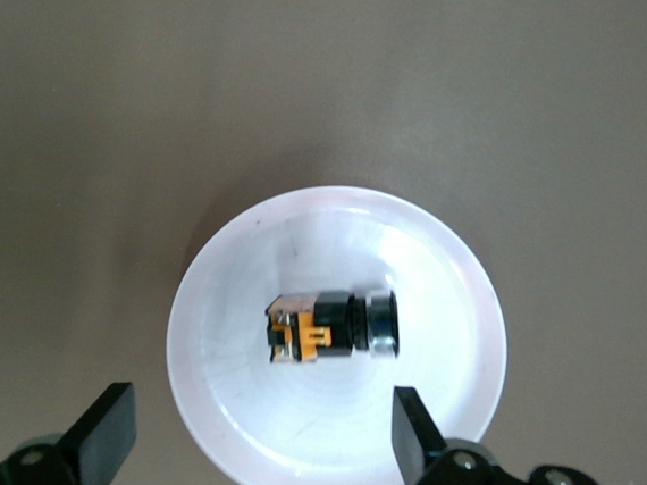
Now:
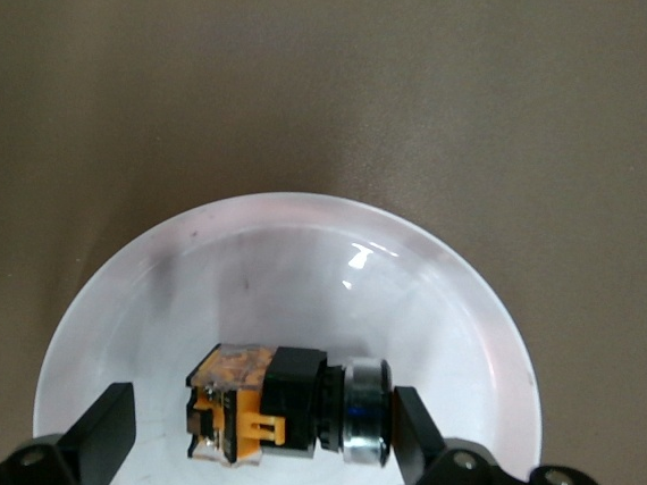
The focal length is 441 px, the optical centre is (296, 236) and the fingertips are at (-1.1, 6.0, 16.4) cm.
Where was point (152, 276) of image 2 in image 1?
[232, 254]
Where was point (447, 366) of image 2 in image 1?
[437, 291]
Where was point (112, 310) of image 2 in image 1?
[208, 279]
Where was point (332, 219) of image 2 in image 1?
[348, 202]
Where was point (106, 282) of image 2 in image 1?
[203, 260]
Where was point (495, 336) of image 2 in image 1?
[466, 269]
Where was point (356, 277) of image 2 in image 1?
[369, 239]
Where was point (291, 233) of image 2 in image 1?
[322, 214]
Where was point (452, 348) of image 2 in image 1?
[438, 279]
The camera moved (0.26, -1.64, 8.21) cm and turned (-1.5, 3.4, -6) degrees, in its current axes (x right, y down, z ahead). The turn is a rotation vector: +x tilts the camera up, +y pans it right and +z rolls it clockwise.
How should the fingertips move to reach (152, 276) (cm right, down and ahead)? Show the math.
Match in image 1: (232, 254)
Lens distortion: small
Without the rotation = (232, 254) rotated by (1.5, -3.4, 6) degrees = (204, 234)
Parallax in x = 204 − 152 = 52 px
Pixels from centre = 204 − 296 = -92 px
Depth = (focal length × move right − pixels from centre × move ahead) ÷ parallax = (441 × 0.26 − (-92) × 8.21) ÷ 52 = (114.66 − (-755.32)) ÷ 52 = 869.98 ÷ 52 = 16.7 cm
Right of the camera = (x − centre x) × depth ÷ focal length = (152 − 296) × 16.7 ÷ 441 = -5.5 cm
Down from the camera = (y − centre y) × depth ÷ focal length = (276 − 236) × 16.7 ÷ 441 = 1.5 cm
Offset = (right, down, depth) − fingertips = (-5.5, 1.5, 16.7) − (-1.1, 6.0, 16.4) = (-4.4, -4.5, 0.3) cm
Between the fingers? no
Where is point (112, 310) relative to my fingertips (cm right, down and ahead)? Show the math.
Match in image 1: (208, 279)
Lens distortion: small
Without the rotation = (208, 279) rotated by (1.5, -3.4, 6) degrees = (177, 257)
Parallax in x = 177 − 112 = 65 px
Pixels from centre = 177 − 296 = -119 px
Depth = (focal length × move right − pixels from centre × move ahead) ÷ parallax = (441 × 0.26 − (-119) × 8.21) ÷ 65 = (114.66 − (-976.99)) ÷ 65 = 1091.65 ÷ 65 = 16.8 cm
Right of the camera = (x − centre x) × depth ÷ focal length = (112 − 296) × 16.8 ÷ 441 = -7.0 cm
Down from the camera = (y − centre y) × depth ÷ focal length = (310 − 236) × 16.8 ÷ 441 = 2.8 cm
Offset = (right, down, depth) − fingertips = (-7.0, 2.8, 16.8) − (-1.1, 6.0, 16.4) = (-5.9, -3.2, 0.4) cm
Between the fingers? no
